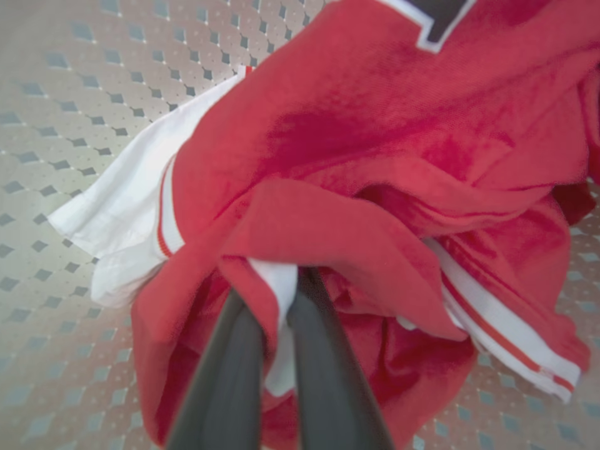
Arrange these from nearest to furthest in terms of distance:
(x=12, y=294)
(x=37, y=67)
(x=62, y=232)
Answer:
(x=37, y=67) < (x=12, y=294) < (x=62, y=232)

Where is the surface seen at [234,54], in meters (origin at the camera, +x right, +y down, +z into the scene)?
(-0.031, -0.080, 0.138)

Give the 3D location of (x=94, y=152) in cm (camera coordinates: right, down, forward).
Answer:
(-8.8, -3.1, 12.5)

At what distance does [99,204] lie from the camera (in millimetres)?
143

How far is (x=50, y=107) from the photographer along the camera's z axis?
97 millimetres

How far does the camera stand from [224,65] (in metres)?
0.140

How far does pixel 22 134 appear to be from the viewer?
0.315ft

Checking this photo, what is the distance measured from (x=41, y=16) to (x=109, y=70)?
0.027 m

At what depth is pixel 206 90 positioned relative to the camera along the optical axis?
0.146 metres

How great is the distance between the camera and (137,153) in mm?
141

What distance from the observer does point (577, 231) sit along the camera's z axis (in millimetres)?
154

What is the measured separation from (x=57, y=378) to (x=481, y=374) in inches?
7.40

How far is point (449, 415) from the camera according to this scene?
15.0cm

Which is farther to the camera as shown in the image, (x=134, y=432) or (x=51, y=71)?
(x=134, y=432)

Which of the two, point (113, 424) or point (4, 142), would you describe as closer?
point (4, 142)

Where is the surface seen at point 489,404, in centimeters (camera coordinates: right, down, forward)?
(8.5, 8.1, 14.0)

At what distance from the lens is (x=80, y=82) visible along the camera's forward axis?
0.098m

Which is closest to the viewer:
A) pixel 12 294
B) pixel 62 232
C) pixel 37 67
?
pixel 37 67

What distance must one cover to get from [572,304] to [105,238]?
227 mm

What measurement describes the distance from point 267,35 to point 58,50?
0.091m

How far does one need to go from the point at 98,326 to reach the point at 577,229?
0.243 metres

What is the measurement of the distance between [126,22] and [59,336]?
0.425 feet

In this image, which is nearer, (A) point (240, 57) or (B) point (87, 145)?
(B) point (87, 145)
